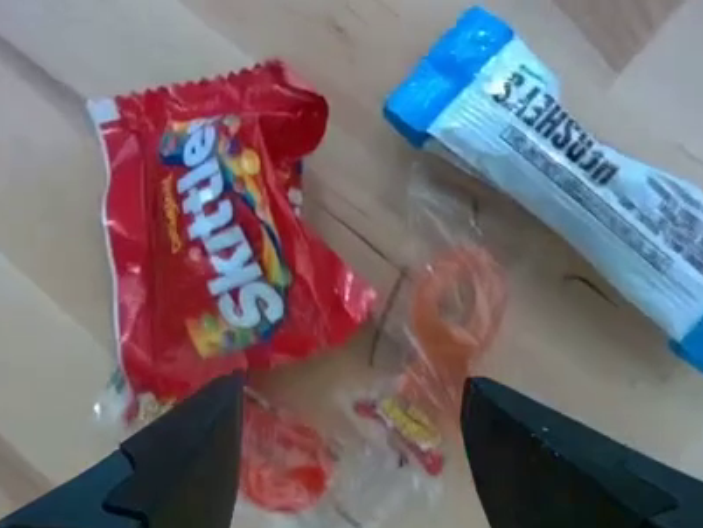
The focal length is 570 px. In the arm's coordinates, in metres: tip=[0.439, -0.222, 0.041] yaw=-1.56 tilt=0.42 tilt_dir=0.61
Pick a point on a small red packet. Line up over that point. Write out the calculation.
Small red packet: at (240, 296)
Spot straight below the gripper: (388, 383)
Error right in the picture ~ -0.033 m
Error up in the picture ~ 0.021 m
Picture right, in the arm's axes = (cos(yaw), sin(yaw)) = (cos(-1.56), sin(-1.56)) = (0.011, -1.000)
Picture up, in the arm's axes = (-sin(yaw), cos(yaw)) = (1.000, 0.011)
Move = error right * picture right + error up * picture up = -0.033 * (0.011, -1.000) + 0.021 * (1.000, 0.011) = (0.021, 0.033) m
New position = tip + move = (0.439, -0.222) + (0.021, 0.033) = (0.460, -0.189) m
Length of the move = sqrt(0.021**2 + 0.033**2) = 0.039 m
Lined up before moving (within 0.02 m)? 0.039 >= 0.02, so no
